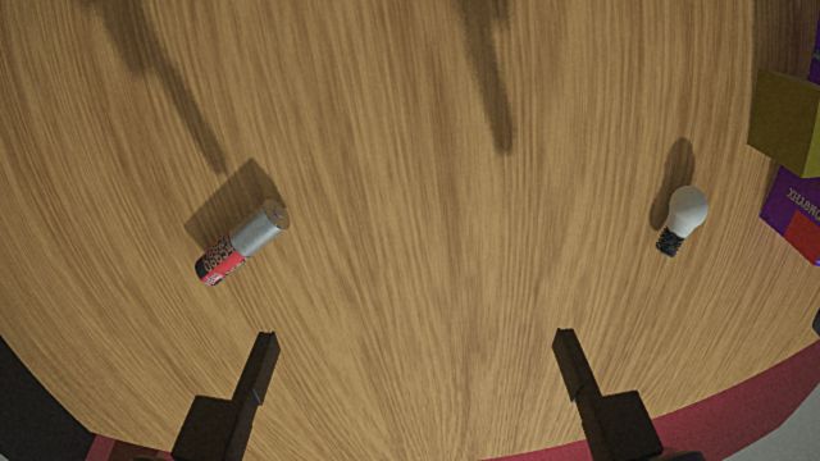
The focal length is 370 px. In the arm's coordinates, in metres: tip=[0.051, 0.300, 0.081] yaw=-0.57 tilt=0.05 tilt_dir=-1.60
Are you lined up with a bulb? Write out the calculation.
Bulb: pixel (682, 218)
Spot straight below the gripper: (412, 271)
Offset right in the image ≈ 0.117 m
Offset up in the image ≈ 0.033 m
Image right, in the arm's axes = (cos(yaw), sin(yaw)) = (cos(-0.57), sin(-0.57)) = (0.842, -0.540)
Image up, in the arm's axes = (-sin(yaw), cos(yaw)) = (0.540, 0.842)
Move = offset right × image right + offset up × image up = 0.117 × (0.842, -0.540) + 0.033 × (0.540, 0.842) = (0.116, -0.035) m
New position = tip + move = (0.051, 0.300) + (0.116, -0.035) = (0.167, 0.265) m
Distance to move = √(0.116² + (-0.035)²) = 0.121 m
Lined up (within 0.02 m)? 0.121 ≥ 0.02, so no
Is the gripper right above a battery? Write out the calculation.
Battery: pixel (242, 241)
Spot straight below the gripper: (412, 271)
Offset right in the image ≈ -0.065 m
Offset up in the image ≈ 0.026 m
Image right, in the arm's axes = (cos(yaw), sin(yaw)) = (cos(-0.57), sin(-0.57)) = (0.842, -0.540)
Image up, in the arm's axes = (-sin(yaw), cos(yaw)) = (0.540, 0.842)
Move = offset right × image right + offset up × image up = -0.065 × (0.842, -0.540) + 0.026 × (0.540, 0.842) = (-0.041, 0.057) m
New position = tip + move = (0.051, 0.300) + (-0.041, 0.057) = (0.010, 0.357) m
Distance to move = √((-0.041)² + 0.057²) = 0.070 m
Lined up (within 0.02 m)? 0.070 ≥ 0.02, so no
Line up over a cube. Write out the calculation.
Cube: pixel (787, 122)
Spot straight below the gripper: (412, 271)
Offset right in the image ≈ 0.163 m
Offset up in the image ≈ 0.085 m
Image right, in the arm's axes = (cos(yaw), sin(yaw)) = (cos(-0.57), sin(-0.57)) = (0.842, -0.540)
Image up, in the arm's axes = (-sin(yaw), cos(yaw)) = (0.540, 0.842)
Move = offset right × image right + offset up × image up = 0.163 × (0.842, -0.540) + 0.085 × (0.540, 0.842) = (0.183, -0.016) m
New position = tip + move = (0.051, 0.300) + (0.183, -0.016) = (0.234, 0.284) m
Distance to move = √(0.183² + (-0.016)²) = 0.184 m
Lined up before the move (within 0.02 m)? 0.184 ≥ 0.02, so no
